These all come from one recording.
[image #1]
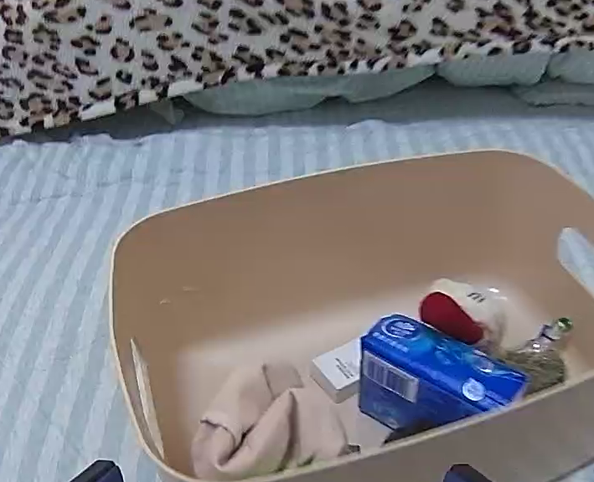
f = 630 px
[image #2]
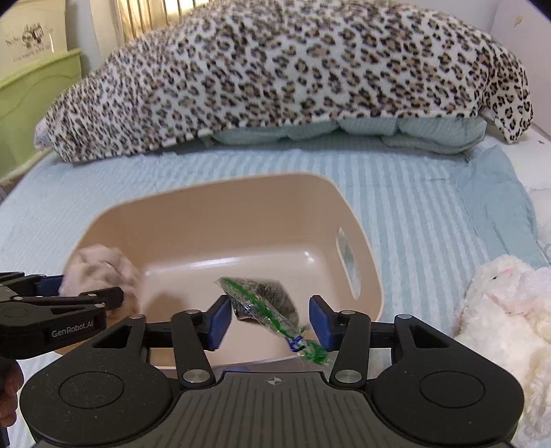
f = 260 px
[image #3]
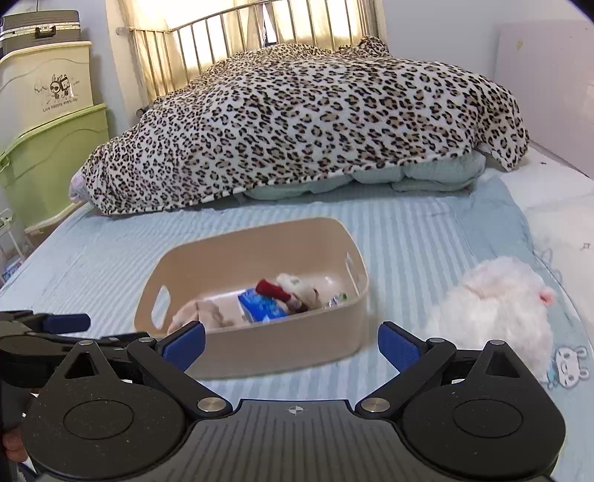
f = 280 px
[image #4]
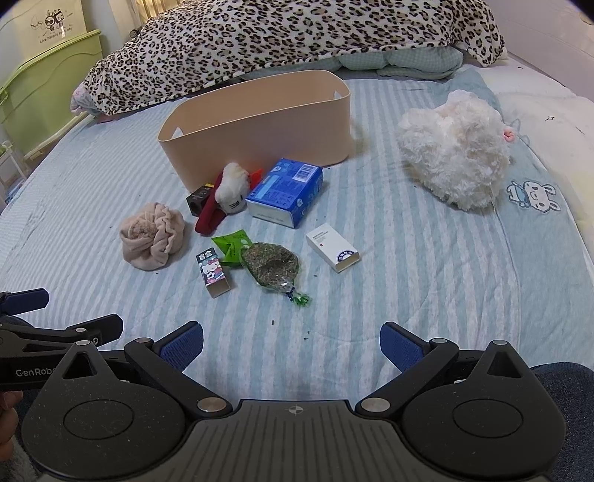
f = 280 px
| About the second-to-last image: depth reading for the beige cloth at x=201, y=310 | 36.8 centimeters. |
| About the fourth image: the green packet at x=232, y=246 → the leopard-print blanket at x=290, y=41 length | 64.8 centimeters. |
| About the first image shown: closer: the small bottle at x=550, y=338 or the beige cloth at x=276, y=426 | The beige cloth. |
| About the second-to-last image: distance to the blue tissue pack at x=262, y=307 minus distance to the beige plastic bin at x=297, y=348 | 5.0 centimeters. |
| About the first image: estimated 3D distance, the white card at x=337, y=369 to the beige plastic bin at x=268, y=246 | 9.1 centimeters. |
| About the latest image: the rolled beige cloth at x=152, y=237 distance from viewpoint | 32.0 centimeters. |
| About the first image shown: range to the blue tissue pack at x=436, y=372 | 32.3 centimeters. |
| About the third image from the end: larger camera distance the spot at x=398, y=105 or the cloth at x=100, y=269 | The spot at x=398, y=105. |
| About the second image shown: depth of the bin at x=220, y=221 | 31.0 centimeters. |
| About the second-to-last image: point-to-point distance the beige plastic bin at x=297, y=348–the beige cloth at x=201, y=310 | 14.9 centimeters. |
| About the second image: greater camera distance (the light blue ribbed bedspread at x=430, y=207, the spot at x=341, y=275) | The light blue ribbed bedspread at x=430, y=207. |
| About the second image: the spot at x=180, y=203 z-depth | 29.0 centimeters. |
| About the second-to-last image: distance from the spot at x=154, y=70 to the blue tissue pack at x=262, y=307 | 191.1 centimeters. |
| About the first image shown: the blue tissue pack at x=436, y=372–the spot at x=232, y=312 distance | 15.4 centimeters. |
